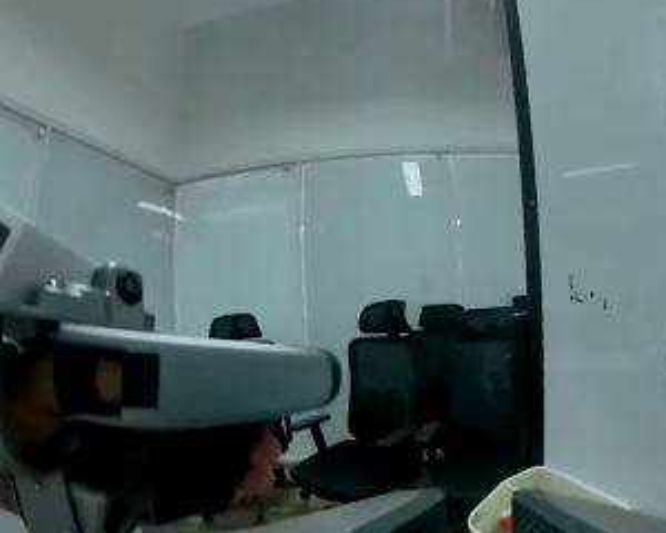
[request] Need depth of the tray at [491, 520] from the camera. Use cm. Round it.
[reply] 23 centimeters from the camera.
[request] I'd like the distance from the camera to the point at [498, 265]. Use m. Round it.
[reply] 2.17 meters from the camera.
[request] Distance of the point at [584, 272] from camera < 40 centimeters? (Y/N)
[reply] Y
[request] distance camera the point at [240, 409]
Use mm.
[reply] 119 millimeters or so.
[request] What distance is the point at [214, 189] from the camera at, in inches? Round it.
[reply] The camera is 114 inches from the point at [214, 189].
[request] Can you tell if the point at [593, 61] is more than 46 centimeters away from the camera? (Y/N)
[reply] N
